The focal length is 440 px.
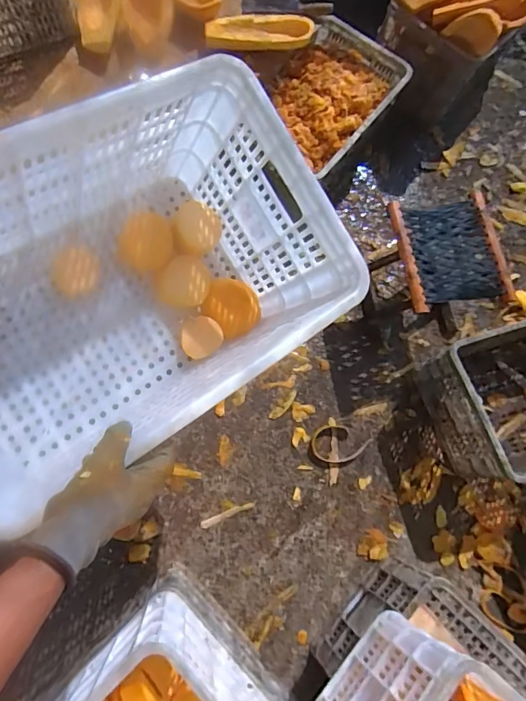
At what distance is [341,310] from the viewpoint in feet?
1.851

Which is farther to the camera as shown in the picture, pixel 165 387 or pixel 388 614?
pixel 388 614

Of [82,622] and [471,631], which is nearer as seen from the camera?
[471,631]

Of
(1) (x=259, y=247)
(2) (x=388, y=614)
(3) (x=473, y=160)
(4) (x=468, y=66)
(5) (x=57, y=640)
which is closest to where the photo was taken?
(1) (x=259, y=247)

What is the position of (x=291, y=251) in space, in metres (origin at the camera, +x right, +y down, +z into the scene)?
(0.036, -0.151, 0.667)

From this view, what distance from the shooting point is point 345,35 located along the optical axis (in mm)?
1310

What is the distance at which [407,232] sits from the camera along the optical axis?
1.194 meters

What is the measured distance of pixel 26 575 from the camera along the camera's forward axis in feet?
1.079

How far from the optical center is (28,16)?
1.036 meters

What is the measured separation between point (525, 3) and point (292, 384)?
4.166 ft

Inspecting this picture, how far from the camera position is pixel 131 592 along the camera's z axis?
1.152m

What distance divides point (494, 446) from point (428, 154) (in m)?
0.990

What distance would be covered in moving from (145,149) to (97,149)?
0.368 feet

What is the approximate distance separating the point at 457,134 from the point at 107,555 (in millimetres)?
1778

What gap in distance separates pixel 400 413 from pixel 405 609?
51.2 centimetres

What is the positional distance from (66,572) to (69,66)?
129.7cm

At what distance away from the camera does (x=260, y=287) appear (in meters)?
0.785

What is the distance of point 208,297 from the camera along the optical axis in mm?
730

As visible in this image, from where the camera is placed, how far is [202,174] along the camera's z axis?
0.725 metres

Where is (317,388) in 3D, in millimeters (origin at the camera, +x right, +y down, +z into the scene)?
(148, 107, 1354)

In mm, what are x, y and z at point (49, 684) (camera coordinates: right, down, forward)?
(-542, 829, 1075)

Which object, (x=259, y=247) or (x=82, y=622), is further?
(x=82, y=622)

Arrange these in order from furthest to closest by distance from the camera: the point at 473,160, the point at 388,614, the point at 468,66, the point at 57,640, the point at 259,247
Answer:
the point at 473,160, the point at 468,66, the point at 57,640, the point at 388,614, the point at 259,247
